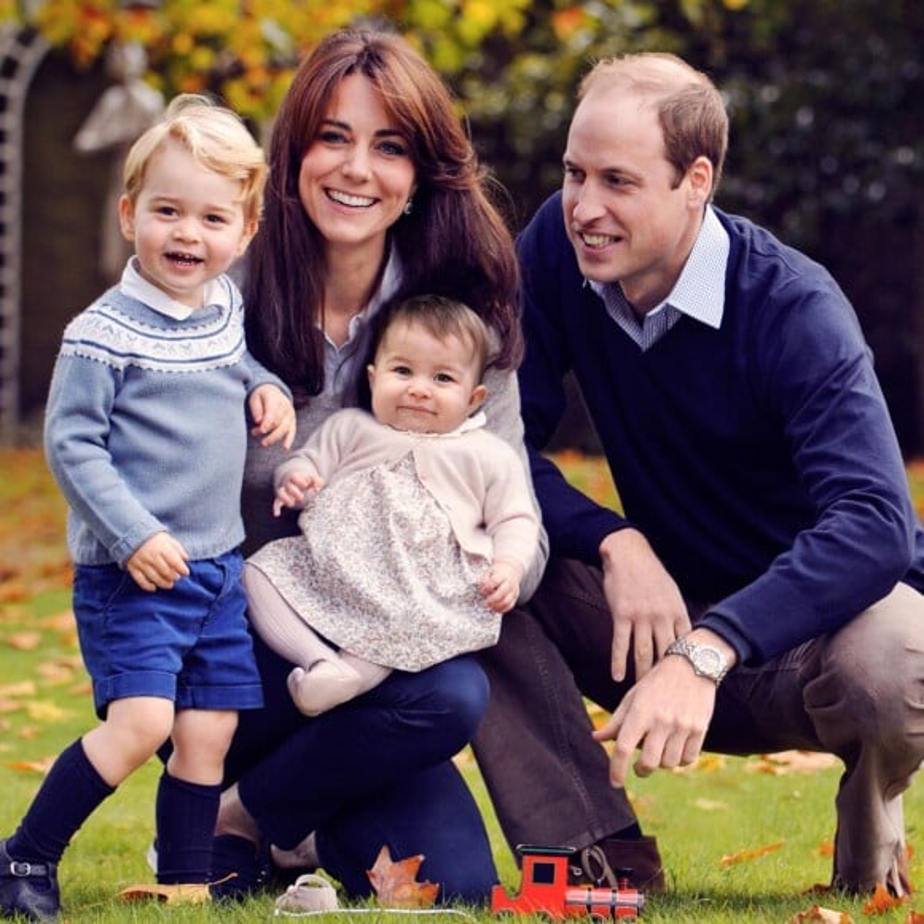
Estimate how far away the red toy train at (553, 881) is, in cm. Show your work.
Opposite edges: (492, 888), (644, 906)
True size ≈ 27.6 cm
Size in the image = √((644 - 492)² + (906 - 888)²) = 153 px
Focal length ≈ 3430 px
Distance from the camera = focal length × true size / size in the image = 3430 × 27.6 / 153 = 618.7 cm
